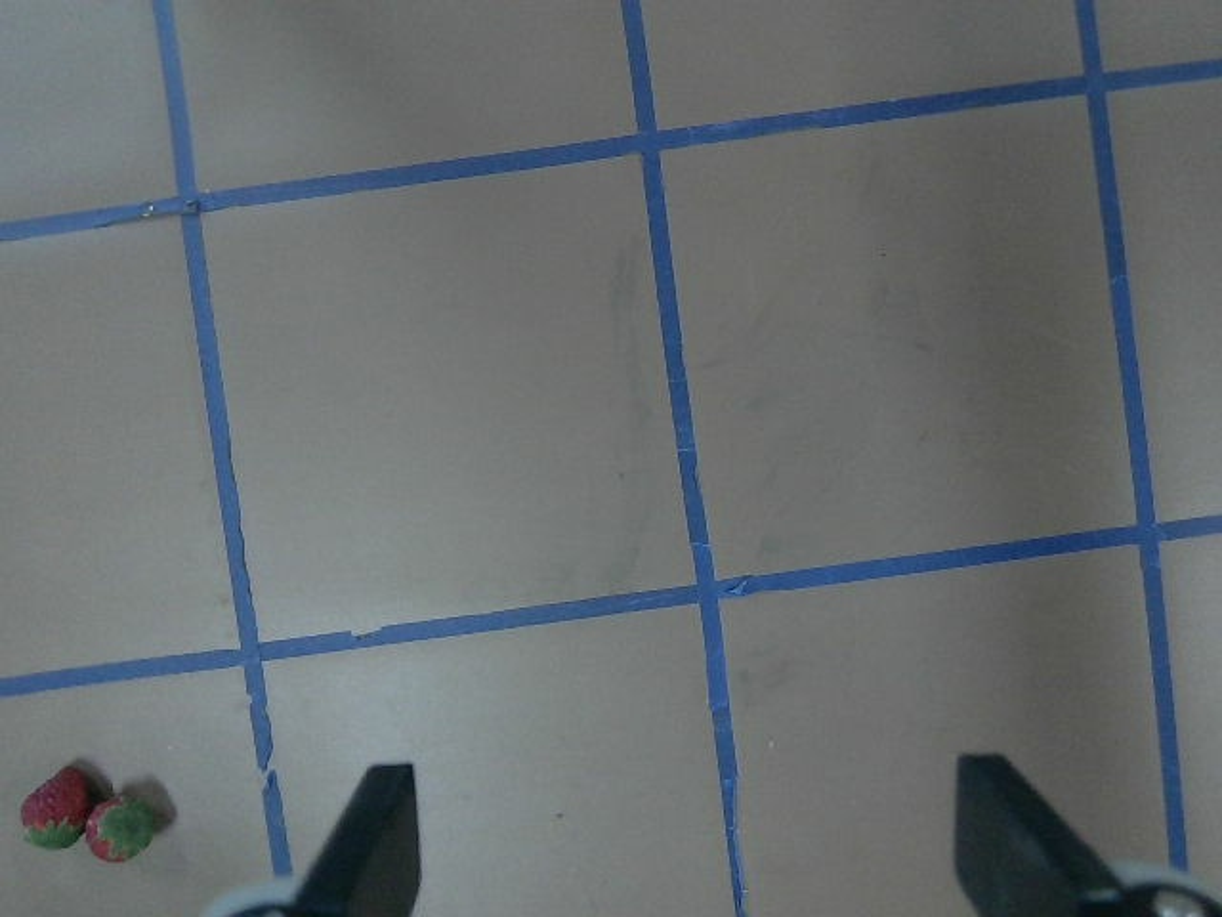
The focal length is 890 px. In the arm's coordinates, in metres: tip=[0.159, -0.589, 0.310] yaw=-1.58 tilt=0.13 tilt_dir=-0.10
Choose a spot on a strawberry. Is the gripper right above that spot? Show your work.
Strawberry: at (58, 807)
Spot straight below the gripper: (637, 586)
Offset right in the image ≈ -0.298 m
Offset up in the image ≈ -0.103 m
Image right, in the arm's axes = (cos(yaw), sin(yaw)) = (cos(-1.58), sin(-1.58)) = (-0.009, -1.000)
Image up, in the arm's axes = (-sin(yaw), cos(yaw)) = (1.000, -0.009)
Move = offset right × image right + offset up × image up = -0.298 × (-0.009, -1.000) + (-0.103) × (1.000, -0.009) = (-0.100, 0.299) m
Target = tip + move = (0.159, -0.589) + (-0.100, 0.299) = (0.059, -0.290) m
Length of the move = √((-0.100)² + 0.299²) = 0.315 m
Lined up (within 0.02 m)? 0.315 ≥ 0.02, so no
